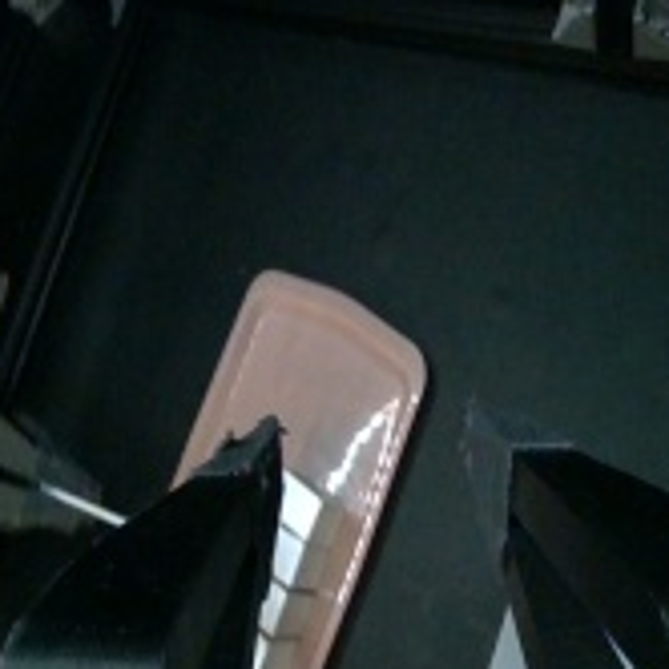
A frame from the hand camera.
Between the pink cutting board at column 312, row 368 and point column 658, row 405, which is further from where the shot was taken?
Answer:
the pink cutting board at column 312, row 368
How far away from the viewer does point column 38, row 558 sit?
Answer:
53.2 cm
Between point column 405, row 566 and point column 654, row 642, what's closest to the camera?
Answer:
point column 654, row 642
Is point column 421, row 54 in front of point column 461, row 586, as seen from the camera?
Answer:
no
